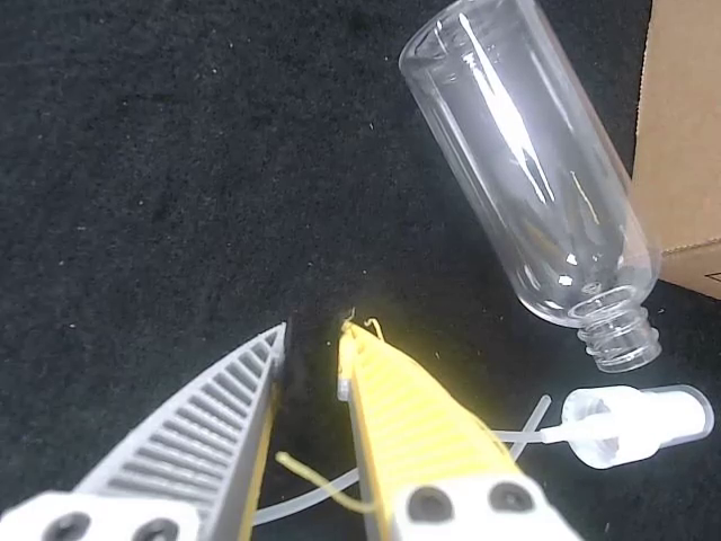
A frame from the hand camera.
Operator: How far does the camera sit from the spot at pixel (606, 225)?
Robot: 14.4cm
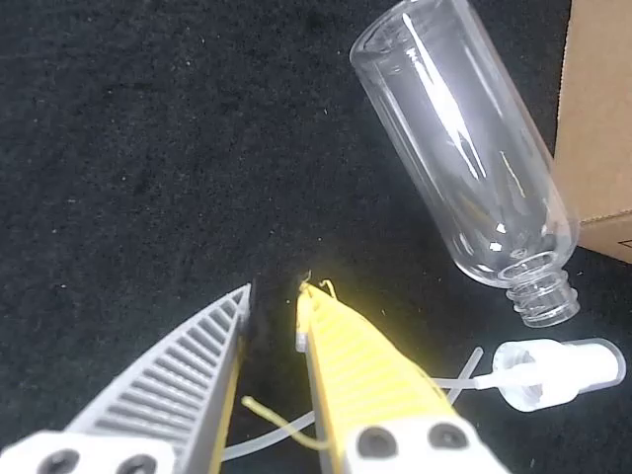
Operator: How far does the camera sit from the black table at pixel (129, 148)?
Robot: 15.2cm
